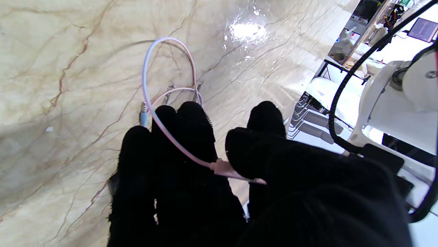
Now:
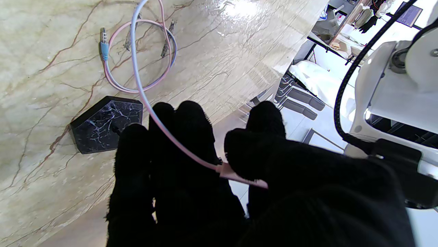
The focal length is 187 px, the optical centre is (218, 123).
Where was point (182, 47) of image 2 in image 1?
[207, 100]
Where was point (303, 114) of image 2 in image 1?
[321, 138]
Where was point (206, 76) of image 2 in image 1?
[227, 117]
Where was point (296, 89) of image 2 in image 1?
[312, 112]
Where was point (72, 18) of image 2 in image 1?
[120, 100]
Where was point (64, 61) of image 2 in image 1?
[111, 132]
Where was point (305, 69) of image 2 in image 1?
[320, 87]
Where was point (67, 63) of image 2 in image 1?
[113, 133]
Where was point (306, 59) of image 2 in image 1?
[319, 75]
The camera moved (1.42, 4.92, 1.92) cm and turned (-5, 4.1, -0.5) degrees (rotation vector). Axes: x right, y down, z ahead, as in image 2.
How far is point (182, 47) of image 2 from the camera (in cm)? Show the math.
In image 1: (207, 100)
Lens distortion: small
With the camera's turn undone = (207, 100) rotated by (5, -4.1, 0.5) degrees = (193, 83)
Disparity in y = 83 − 47 = 36 px
Pixels from centre = 83 − 123 = -40 px
Depth = (focal length × move down − pixels from centre × move ahead) ÷ disparity = (187 × 4.92 − (-40) × 1.92) ÷ 36 = (920.04 − (-76.8)) ÷ 36 = 996.84 ÷ 36 = 27.7 cm
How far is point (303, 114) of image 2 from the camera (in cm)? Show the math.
In image 1: (321, 138)
Lens distortion: small
With the camera's turn undone = (321, 138) rotated by (5, -4.1, 0.5) degrees = (304, 122)
Disparity in y = 122 − 114 = 8 px, too small to triangulate
Depth ≈ 109.1 cm
